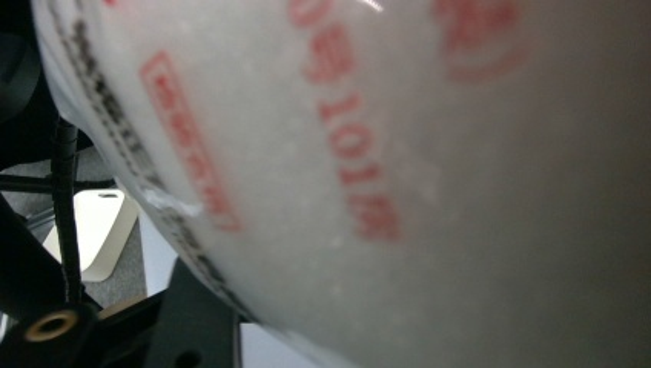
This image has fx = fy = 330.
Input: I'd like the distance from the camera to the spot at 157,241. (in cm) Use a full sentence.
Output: The z-distance from the camera to the spot at 157,241 is 19.9 centimetres.
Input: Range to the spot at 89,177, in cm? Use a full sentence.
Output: The camera is separated from the spot at 89,177 by 119.6 centimetres.
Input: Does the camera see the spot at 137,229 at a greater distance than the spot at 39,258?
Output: yes
